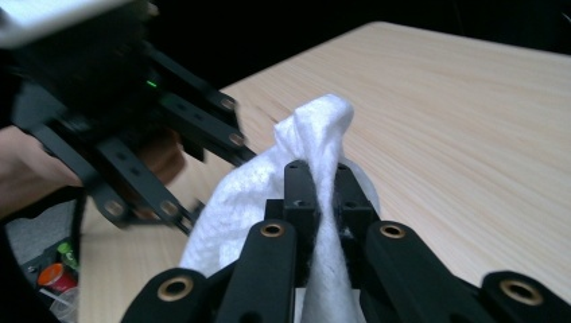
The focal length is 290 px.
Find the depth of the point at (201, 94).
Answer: Approximately 16.1 cm
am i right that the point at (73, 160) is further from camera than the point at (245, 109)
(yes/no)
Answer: No
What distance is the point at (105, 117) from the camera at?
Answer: Approximately 13.8 cm
